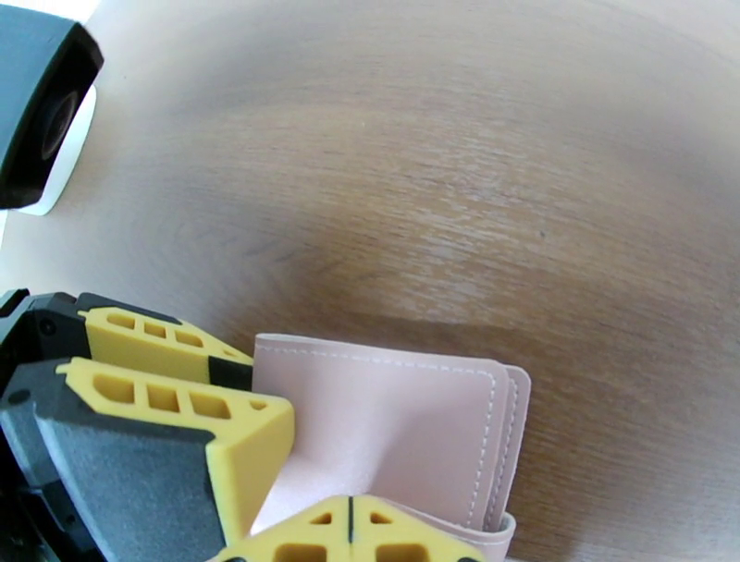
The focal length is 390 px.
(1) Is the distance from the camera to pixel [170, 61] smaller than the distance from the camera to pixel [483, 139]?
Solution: no
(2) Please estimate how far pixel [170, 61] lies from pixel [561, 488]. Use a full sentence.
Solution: From pixel [170, 61] to pixel [561, 488] it is 0.257m.
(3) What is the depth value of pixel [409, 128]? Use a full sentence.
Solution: From the viewpoint of this photo, pixel [409, 128] is 0.111m away.
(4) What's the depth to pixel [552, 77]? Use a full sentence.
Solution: The estimated depth of pixel [552, 77] from the camera is 0.094m.
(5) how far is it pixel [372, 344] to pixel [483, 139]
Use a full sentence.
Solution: The real-world distance between pixel [372, 344] and pixel [483, 139] is approximately 0.069m.
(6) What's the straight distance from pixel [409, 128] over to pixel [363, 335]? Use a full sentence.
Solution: A straight line from pixel [409, 128] to pixel [363, 335] would be 0.065m long.
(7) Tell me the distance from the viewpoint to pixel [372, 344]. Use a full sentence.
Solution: In camera coordinates, pixel [372, 344] has a depth of 0.112m.
